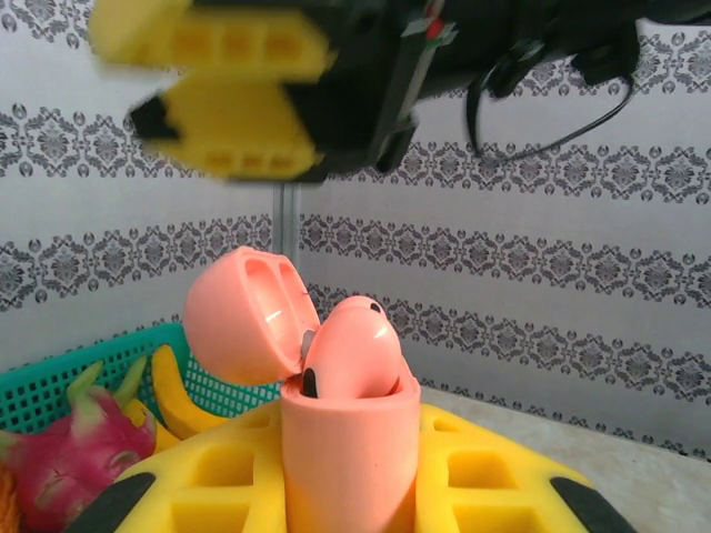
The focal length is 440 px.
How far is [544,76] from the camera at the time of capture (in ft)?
1.96

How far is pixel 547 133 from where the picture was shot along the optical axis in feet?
2.00

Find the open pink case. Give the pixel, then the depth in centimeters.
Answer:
(333,444), 5.7 centimeters

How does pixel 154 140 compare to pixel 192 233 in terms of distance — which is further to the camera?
pixel 192 233

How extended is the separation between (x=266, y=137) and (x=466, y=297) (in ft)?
1.97

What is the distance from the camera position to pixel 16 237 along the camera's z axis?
439 millimetres

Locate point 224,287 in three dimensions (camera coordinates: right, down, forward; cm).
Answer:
(-1.7, 0.2, 6.2)

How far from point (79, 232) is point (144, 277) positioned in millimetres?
109

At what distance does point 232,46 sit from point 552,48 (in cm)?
12.4

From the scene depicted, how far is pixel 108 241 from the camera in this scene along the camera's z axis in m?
0.53

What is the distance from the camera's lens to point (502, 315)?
0.68m

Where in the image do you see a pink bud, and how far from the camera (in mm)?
(353,344), 64 mm

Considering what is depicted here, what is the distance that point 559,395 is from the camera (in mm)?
664

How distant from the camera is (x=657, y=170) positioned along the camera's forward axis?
559 mm

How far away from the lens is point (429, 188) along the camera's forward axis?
2.300ft

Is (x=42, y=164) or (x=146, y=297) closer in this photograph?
(x=42, y=164)

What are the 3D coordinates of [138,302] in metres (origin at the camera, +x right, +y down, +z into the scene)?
(-0.279, 0.043, 0.579)

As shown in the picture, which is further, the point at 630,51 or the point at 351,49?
the point at 630,51

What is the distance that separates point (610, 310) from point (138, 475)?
0.68 metres
